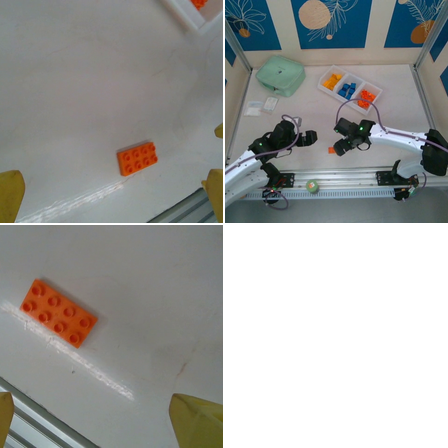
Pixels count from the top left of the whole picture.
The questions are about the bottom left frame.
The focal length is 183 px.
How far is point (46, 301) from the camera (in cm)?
15.5
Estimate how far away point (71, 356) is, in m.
0.174
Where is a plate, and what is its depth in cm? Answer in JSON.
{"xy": [58, 312], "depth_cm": 15.7}
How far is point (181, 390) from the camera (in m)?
0.166
